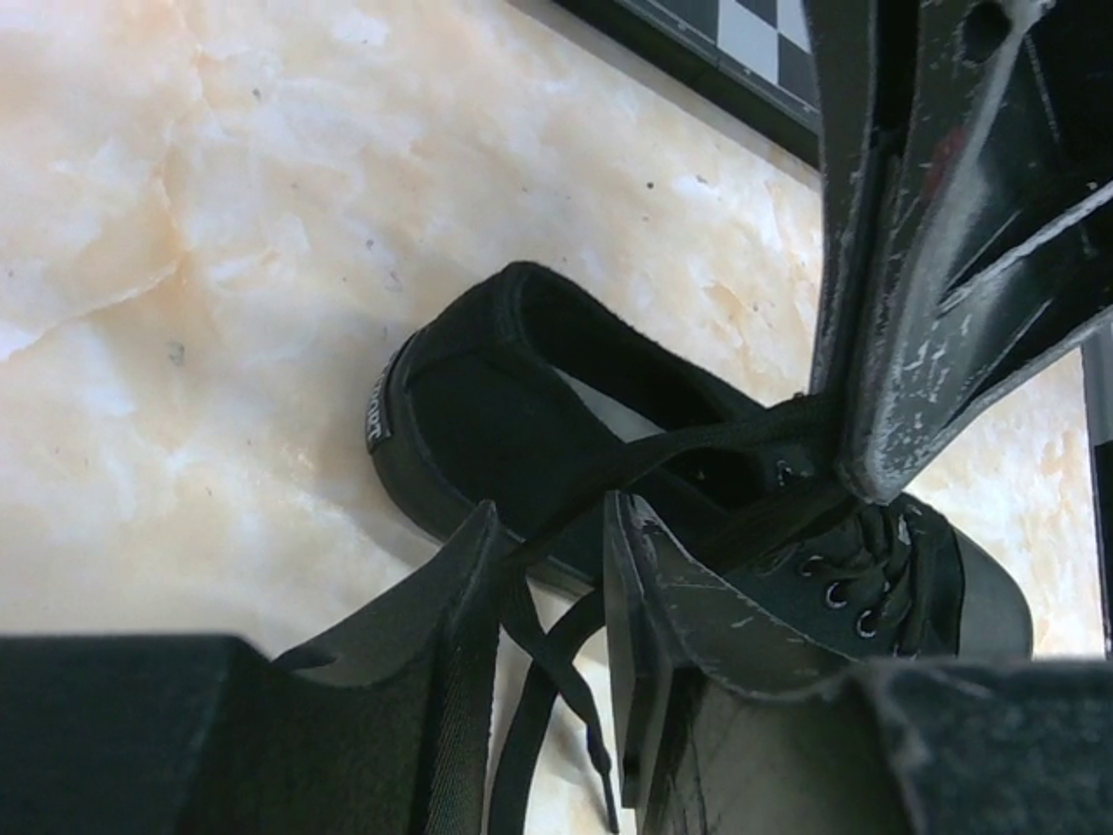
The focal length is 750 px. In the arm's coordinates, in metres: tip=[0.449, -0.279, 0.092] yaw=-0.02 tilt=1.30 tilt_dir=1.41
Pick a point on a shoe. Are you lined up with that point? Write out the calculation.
Shoe: at (520, 390)
Spot straight below the gripper: (438, 577)
Error right in the picture ~ -0.005 m, ignoring height (the point only appears right of the landing spot because of the viewpoint)
Error up in the picture ~ 0.032 m
Picture right, in the arm's axes = (cos(yaw), sin(yaw)) = (cos(-0.02), sin(-0.02)) = (1.000, -0.020)
Picture up, in the arm's axes = (-sin(yaw), cos(yaw)) = (0.020, 1.000)
Move = error right * picture right + error up * picture up = -0.005 * (1.000, -0.020) + 0.032 * (0.020, 1.000) = (-0.004, 0.032) m
Target = tip + move = (0.449, -0.279) + (-0.004, 0.032) = (0.445, -0.247) m
Length of the move = sqrt((-0.004)**2 + 0.032**2) = 0.032 m
Lined up (within 0.02 m)? 0.032 >= 0.02, so no
